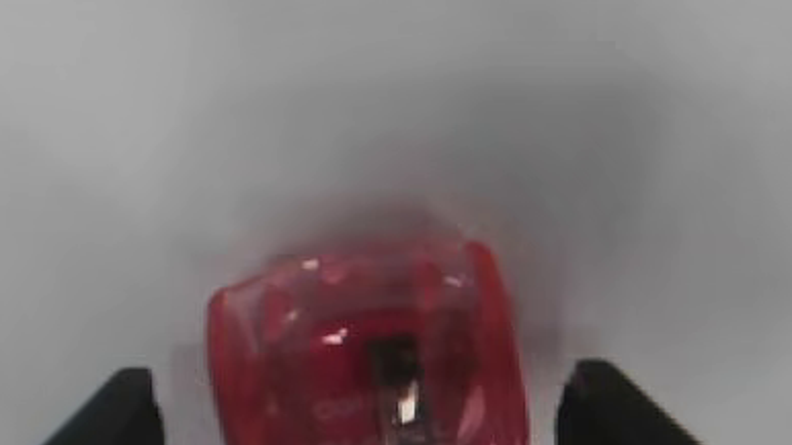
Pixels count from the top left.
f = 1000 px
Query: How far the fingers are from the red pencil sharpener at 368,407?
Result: 3 mm
